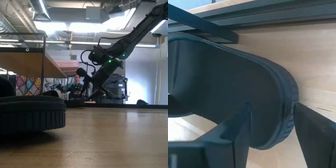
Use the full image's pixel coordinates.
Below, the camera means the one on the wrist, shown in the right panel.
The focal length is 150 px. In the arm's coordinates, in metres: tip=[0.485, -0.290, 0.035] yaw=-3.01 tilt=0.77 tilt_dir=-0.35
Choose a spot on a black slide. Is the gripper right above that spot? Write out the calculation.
Black slide: pixel (220, 100)
Going straight down, the gripper lands at: (281, 107)
Error right in the picture ≈ -0.077 m
Error up in the picture ≈ -0.001 m
Picture right, in the arm's axes = (cos(yaw), sin(yaw)) = (cos(-3.01), sin(-3.01)) = (-0.991, -0.131)
Picture up, in the arm's axes = (-sin(yaw), cos(yaw)) = (0.131, -0.991)
Move = error right × picture right + error up × picture up = -0.077 × (-0.991, -0.131) + (-0.001) × (0.131, -0.991) = (0.076, 0.011) m
Goal = tip + move = (0.485, -0.290) + (0.076, 0.011) = (0.561, -0.279) m
Distance to move = √(0.076² + 0.011²) = 0.077 m
Lined up (within 0.02 m)? 0.077 ≥ 0.02, so no
